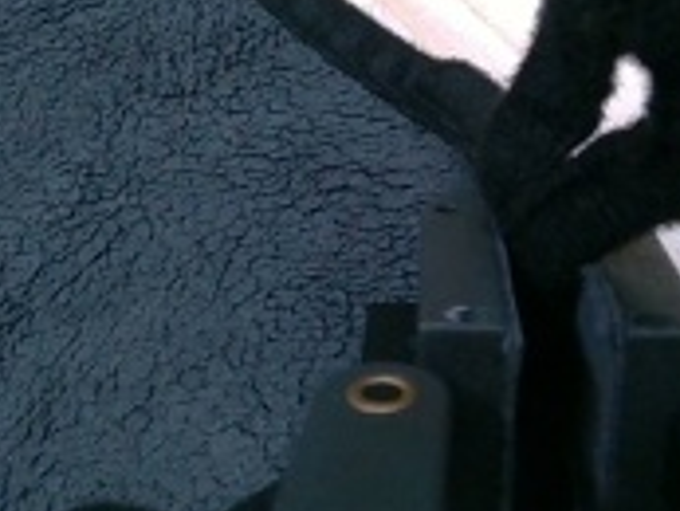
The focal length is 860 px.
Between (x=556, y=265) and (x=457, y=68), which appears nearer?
(x=556, y=265)

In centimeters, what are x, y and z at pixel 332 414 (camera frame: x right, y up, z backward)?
(0.0, -1.2, -6.7)

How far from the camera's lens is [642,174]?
6.9 cm

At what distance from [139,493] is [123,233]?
3.5 centimetres

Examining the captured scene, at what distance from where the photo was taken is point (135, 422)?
9.8 cm

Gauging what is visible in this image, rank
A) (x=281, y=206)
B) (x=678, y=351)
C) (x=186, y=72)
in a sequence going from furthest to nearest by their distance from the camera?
(x=186, y=72) > (x=281, y=206) > (x=678, y=351)

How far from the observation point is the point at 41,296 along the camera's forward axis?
0.111 m

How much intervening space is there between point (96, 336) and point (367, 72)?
5.1 cm

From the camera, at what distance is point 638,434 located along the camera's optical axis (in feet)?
0.230

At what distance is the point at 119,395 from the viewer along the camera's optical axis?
100mm

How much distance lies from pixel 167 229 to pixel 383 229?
0.095 ft

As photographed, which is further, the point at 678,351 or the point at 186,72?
the point at 186,72

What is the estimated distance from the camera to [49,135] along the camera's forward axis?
133 millimetres

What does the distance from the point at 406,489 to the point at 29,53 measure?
0.118 m

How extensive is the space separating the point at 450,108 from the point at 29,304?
5.8cm

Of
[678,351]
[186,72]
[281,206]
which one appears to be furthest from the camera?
[186,72]

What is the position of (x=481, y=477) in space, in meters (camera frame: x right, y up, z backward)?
(0.012, -0.019, -0.072)

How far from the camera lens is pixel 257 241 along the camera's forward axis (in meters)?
0.106

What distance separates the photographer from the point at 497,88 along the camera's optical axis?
112 mm

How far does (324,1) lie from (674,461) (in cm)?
9.4

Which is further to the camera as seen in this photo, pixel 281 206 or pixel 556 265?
pixel 281 206

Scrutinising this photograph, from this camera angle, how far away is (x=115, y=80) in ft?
0.452

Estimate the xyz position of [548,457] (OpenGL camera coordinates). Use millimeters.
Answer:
(21, -20, -86)
